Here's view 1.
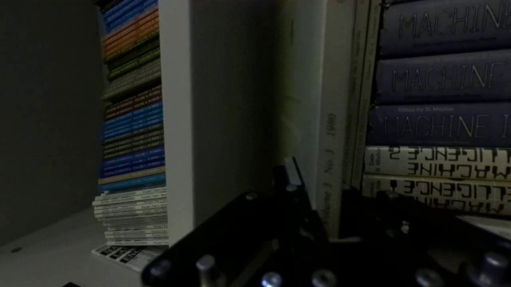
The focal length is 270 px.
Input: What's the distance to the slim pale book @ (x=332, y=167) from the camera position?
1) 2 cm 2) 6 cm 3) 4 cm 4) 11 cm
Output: 4
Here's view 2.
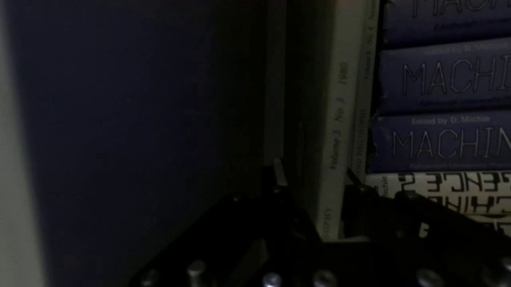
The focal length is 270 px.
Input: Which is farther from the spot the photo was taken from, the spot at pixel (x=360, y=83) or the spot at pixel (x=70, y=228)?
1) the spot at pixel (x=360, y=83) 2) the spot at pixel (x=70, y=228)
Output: 1
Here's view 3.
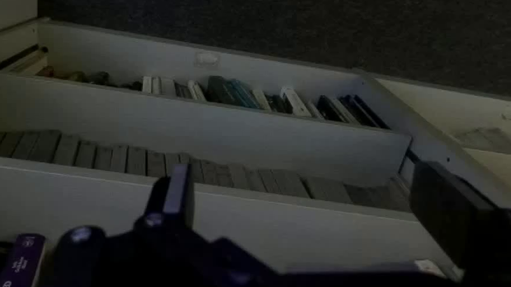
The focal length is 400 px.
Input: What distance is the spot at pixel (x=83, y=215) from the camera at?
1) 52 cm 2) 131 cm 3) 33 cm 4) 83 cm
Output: 1
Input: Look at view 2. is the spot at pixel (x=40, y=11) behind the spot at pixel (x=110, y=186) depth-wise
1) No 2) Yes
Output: 1
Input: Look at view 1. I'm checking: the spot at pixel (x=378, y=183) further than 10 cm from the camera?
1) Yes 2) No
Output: 1
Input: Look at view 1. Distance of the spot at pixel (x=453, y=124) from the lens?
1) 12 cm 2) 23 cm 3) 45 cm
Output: 2
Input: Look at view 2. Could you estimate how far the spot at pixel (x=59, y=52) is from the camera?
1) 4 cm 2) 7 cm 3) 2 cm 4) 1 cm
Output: 2
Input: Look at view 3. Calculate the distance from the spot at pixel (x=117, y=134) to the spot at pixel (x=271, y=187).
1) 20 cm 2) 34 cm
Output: 2
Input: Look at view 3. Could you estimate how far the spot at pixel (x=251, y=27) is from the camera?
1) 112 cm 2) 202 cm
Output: 1
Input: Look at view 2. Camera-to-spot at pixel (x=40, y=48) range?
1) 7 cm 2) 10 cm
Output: 1
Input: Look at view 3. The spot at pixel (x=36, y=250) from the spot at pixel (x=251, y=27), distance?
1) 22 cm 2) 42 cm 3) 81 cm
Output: 3
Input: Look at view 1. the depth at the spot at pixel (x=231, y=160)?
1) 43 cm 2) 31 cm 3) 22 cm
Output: 3
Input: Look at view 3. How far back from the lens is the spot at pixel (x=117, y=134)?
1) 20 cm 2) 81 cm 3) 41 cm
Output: 2
